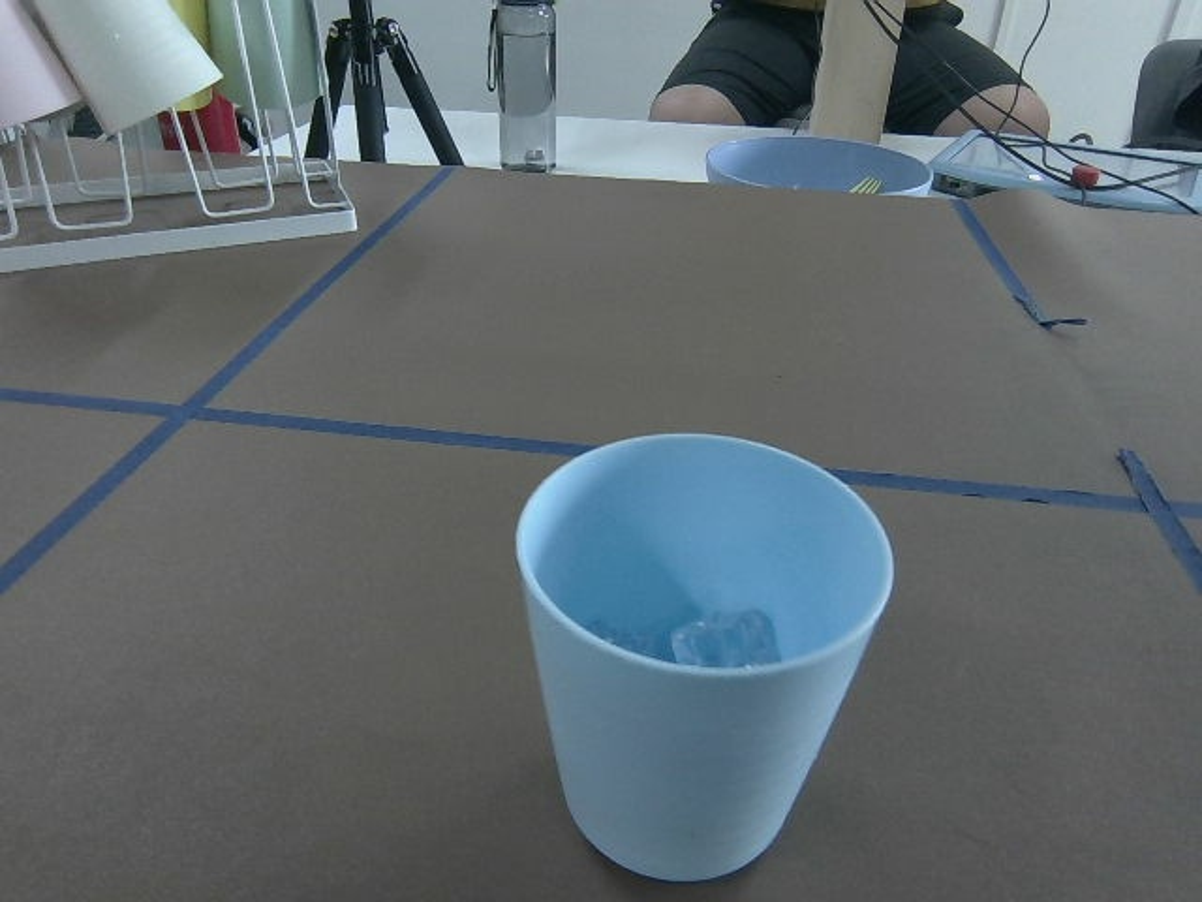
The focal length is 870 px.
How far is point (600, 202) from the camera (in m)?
0.644
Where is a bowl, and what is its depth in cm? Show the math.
Pixel: (782, 160)
Endpoints: (707, 156), (930, 171)
Span in the image = √((930 - 707)² + (171 - 156)²) = 224 px
Real span ≈ 19.7 cm
Depth = focal length × real span / span in the image = 870 × 19.7 / 224 = 76.5 cm
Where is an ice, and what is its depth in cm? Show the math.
Pixel: (740, 637)
Endpoints: (671, 646), (774, 635)
Span in the image = √((774 - 671)² + (646 - 635)²) = 104 px
Real span ≈ 2.6 cm
Depth = focal length × real span / span in the image = 870 × 2.6 / 104 = 21.8 cm
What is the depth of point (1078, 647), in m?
0.276
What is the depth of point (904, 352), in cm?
45.0
